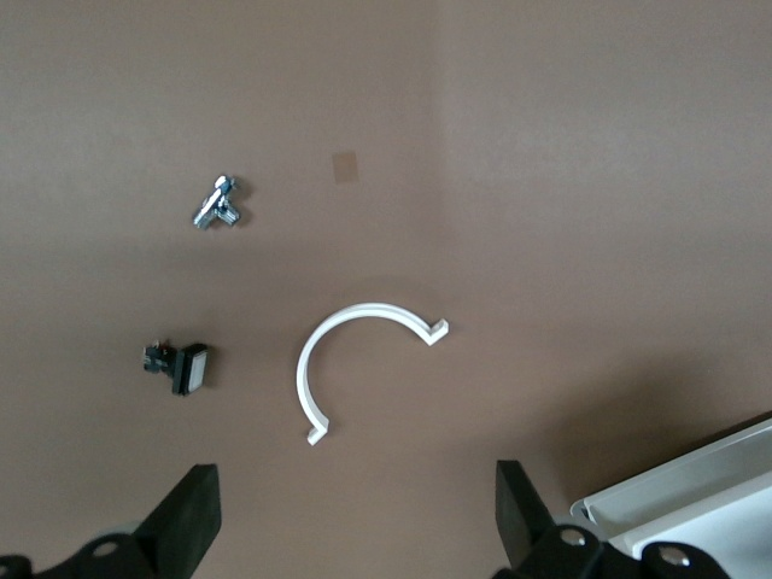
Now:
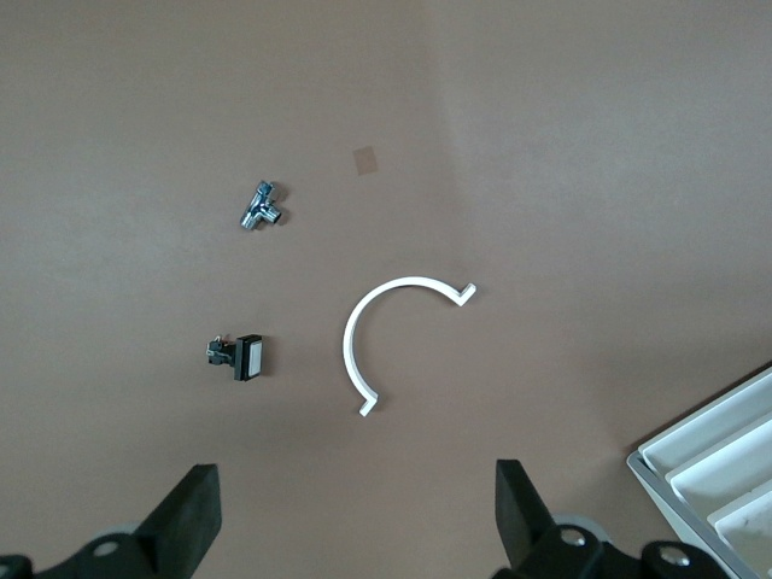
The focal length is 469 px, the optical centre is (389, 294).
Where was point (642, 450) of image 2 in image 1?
[587, 502]
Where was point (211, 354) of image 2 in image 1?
[148, 361]
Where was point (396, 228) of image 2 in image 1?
[370, 248]
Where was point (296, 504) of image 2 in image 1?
[229, 521]
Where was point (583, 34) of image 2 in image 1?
[608, 60]
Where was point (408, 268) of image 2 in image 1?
[378, 294]
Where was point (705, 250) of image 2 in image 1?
[688, 314]
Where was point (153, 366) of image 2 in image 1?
[79, 364]
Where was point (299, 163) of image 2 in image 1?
[268, 159]
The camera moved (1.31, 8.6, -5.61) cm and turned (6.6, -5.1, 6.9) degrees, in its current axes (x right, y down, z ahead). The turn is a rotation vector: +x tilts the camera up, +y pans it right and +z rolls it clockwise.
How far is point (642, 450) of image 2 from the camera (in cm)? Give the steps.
In image 1: (587, 502)
Lens distortion: small
Without the rotation = (587, 502) rotated by (-6.6, 5.1, -6.9) degrees = (682, 551)
Disparity in y = 551 - 450 = 101 px
Pixels from centre = 551 - 294 = 257 px
Depth = (focal length * move down - pixels from centre * move ahead) / disparity = (469 * 8.6 - 257 * (-5.61)) / 101 = (4033.4 - (-1441.77)) / 101 = 5475.17 / 101 = 54.2 cm
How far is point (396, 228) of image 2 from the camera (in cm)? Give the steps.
In image 1: (370, 248)
Lens distortion: small
Without the rotation = (370, 248) rotated by (-6.6, 5.1, -6.9) degrees = (410, 302)
Disparity in y = 302 - 228 = 74 px
Pixels from centre = 302 - 294 = 8 px
Depth = (focal length * move down - pixels from centre * move ahead) / disparity = (469 * 8.6 - 8 * (-5.61)) / 74 = (4033.4 - (-44.88)) / 74 = 4078.28 / 74 = 55.1 cm
